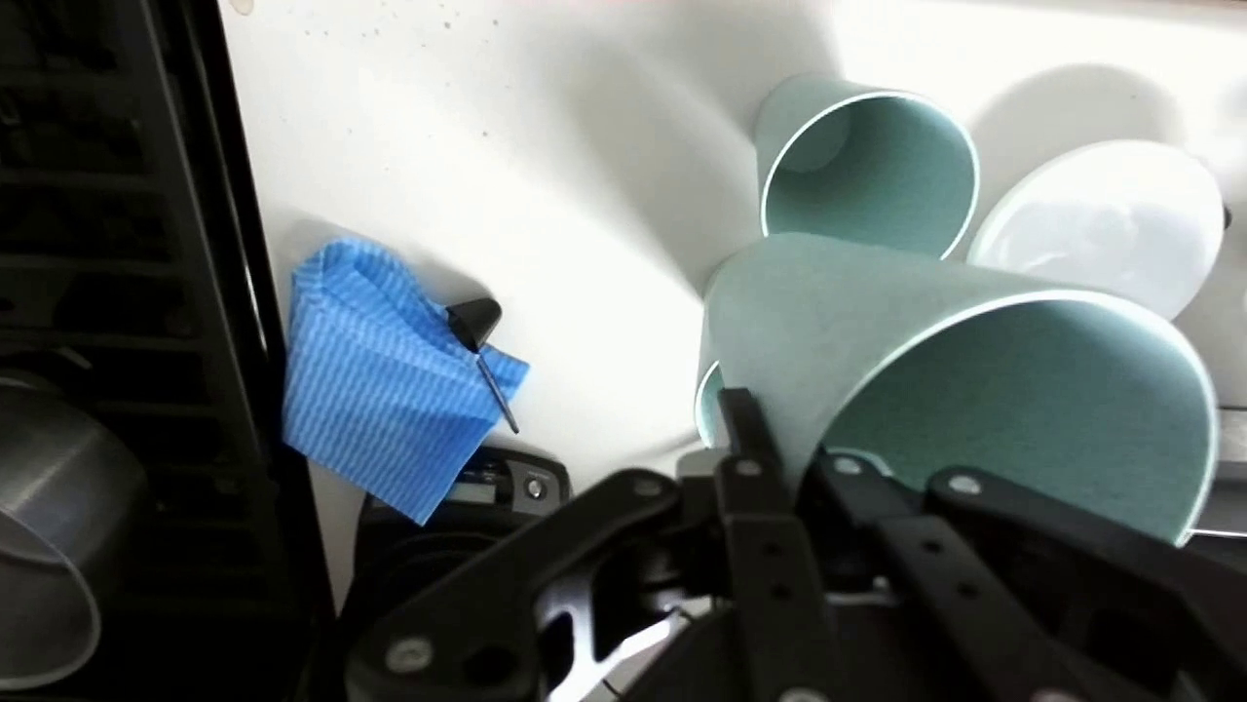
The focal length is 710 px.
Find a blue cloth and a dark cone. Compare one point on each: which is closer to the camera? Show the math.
Blue cloth: at (392, 412), depth ~ 48.7 cm
Dark cone: at (473, 315), depth ~ 44.0 cm
Compare the depths: 44.0 < 48.7
Answer: dark cone
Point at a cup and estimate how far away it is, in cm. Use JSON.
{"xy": [829, 344], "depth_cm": 15.3}
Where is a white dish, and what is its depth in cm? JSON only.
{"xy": [1106, 222], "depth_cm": 41.6}
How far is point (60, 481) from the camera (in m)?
0.430
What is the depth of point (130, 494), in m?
0.478
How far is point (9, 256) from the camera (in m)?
0.435
